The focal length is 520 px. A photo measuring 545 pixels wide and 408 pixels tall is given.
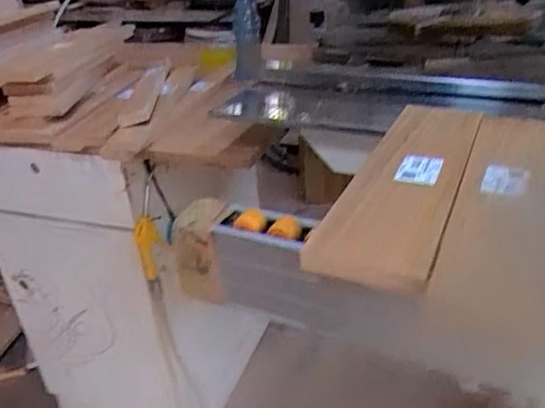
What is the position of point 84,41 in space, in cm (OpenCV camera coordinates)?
(-39.3, -34.0, 109.5)

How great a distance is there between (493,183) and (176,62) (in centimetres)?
99.2

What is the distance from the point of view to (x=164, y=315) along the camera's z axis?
109.2 cm

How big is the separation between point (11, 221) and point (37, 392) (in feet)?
2.159

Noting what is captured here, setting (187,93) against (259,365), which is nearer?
(187,93)

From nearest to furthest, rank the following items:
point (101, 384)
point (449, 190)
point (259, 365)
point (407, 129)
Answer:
point (449, 190), point (407, 129), point (101, 384), point (259, 365)

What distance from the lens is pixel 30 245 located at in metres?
1.075

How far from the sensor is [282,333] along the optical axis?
4.621 ft

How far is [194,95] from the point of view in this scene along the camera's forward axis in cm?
111.6

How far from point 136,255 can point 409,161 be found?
2.064 ft

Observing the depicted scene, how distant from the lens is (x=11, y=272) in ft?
3.732

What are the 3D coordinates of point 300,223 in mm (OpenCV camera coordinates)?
(27, 19, 502)

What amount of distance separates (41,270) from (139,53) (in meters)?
0.575

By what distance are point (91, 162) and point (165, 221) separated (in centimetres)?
17.9

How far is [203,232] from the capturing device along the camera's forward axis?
0.504 m

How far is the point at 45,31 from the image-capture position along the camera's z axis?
46.03 inches

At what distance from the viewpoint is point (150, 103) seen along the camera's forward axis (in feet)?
3.465

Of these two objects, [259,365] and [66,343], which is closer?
[66,343]

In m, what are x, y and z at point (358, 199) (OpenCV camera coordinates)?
(0.081, -0.004, 0.493)

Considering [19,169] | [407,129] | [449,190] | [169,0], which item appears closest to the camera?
[449,190]

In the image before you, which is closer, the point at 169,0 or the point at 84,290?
the point at 84,290

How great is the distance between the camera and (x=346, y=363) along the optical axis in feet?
4.368

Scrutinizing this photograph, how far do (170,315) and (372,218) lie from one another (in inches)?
28.77
